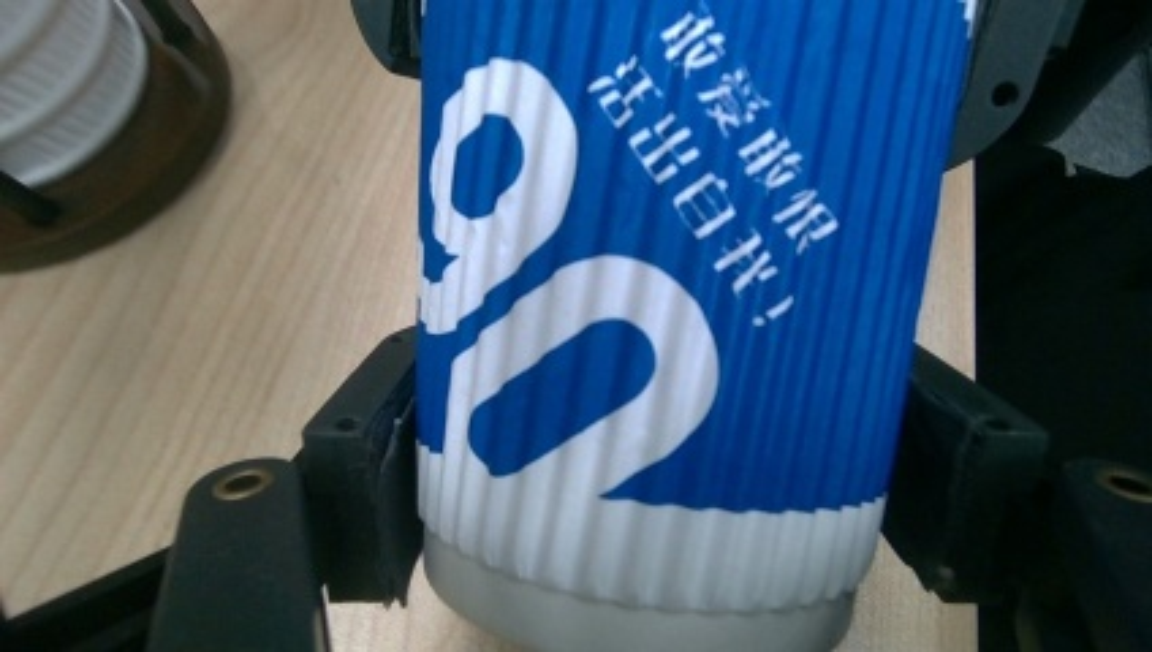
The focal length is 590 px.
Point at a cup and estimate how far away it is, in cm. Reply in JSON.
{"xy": [686, 150], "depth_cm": 5.2}
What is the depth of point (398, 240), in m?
0.167
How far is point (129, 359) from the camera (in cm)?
15.2
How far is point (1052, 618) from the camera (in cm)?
6.1
